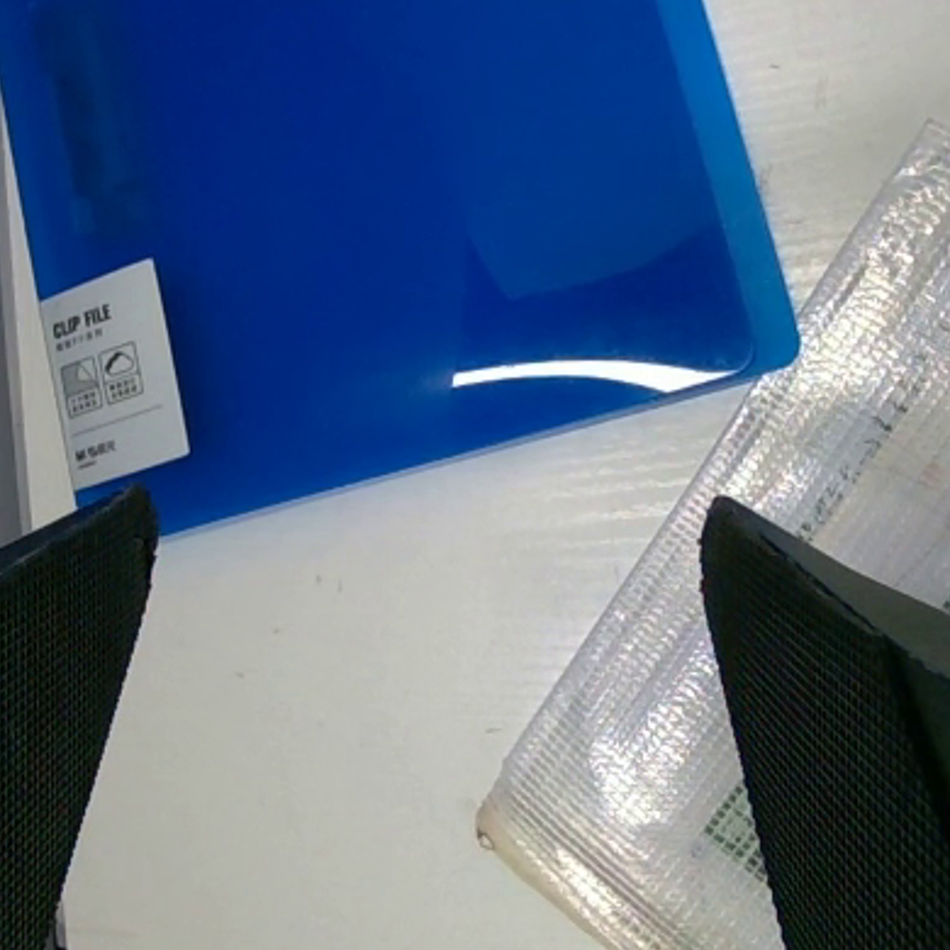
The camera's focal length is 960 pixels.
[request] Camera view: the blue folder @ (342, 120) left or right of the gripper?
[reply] Left
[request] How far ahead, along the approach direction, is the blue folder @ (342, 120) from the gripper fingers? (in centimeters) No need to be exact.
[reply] 18 cm
